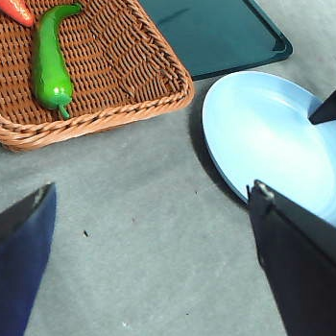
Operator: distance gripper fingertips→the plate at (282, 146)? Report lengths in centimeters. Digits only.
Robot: 38
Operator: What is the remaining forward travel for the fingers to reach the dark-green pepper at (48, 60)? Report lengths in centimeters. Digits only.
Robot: 26
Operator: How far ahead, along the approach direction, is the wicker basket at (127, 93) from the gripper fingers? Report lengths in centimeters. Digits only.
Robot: 30
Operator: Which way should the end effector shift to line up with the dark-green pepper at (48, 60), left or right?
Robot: left
